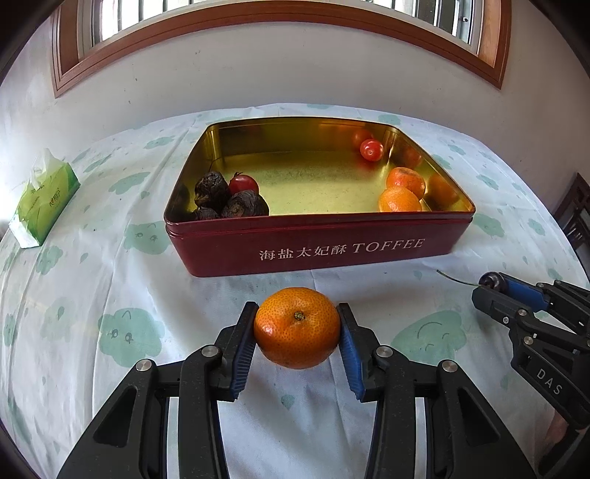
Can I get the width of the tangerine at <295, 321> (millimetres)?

39 mm

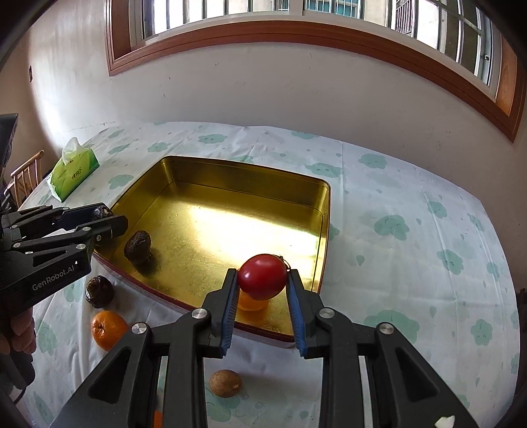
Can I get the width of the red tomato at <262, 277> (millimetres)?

28 mm

